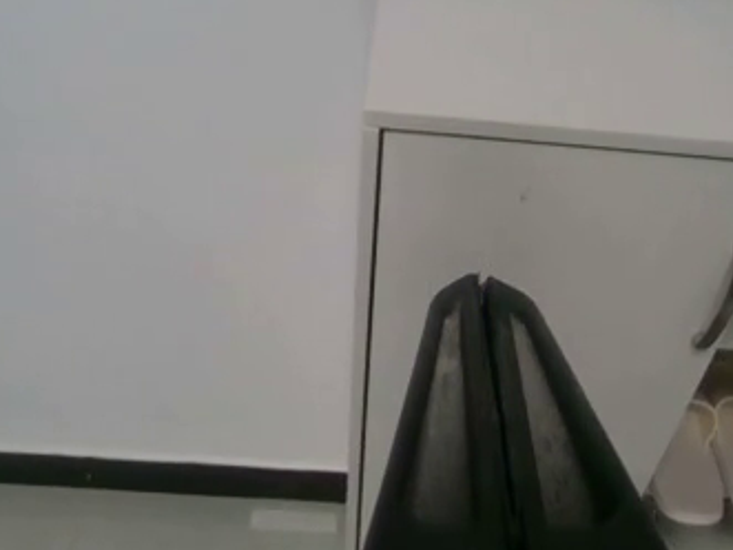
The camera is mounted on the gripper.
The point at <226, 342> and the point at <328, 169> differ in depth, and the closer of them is the point at <328, 169>.
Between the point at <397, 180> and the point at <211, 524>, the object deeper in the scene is the point at <211, 524>.
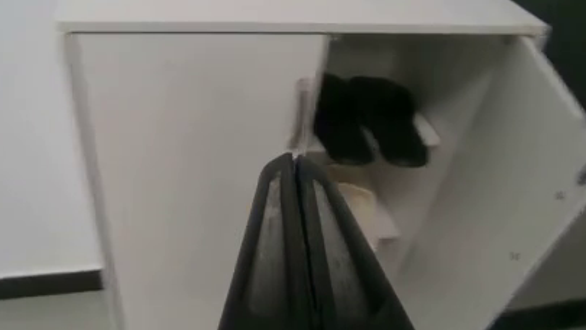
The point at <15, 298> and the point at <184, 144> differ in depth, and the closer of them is the point at <184, 144>.
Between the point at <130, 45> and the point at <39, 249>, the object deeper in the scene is the point at <39, 249>.
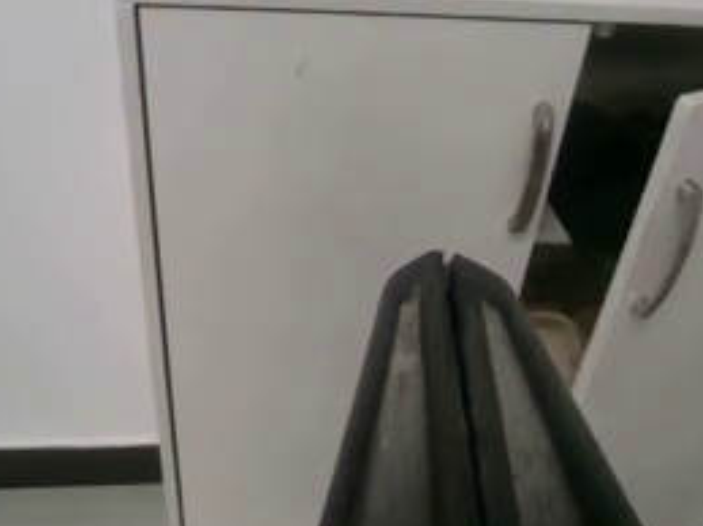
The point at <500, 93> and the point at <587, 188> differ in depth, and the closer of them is the point at <500, 93>.
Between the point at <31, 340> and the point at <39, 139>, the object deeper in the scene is the point at <31, 340>.
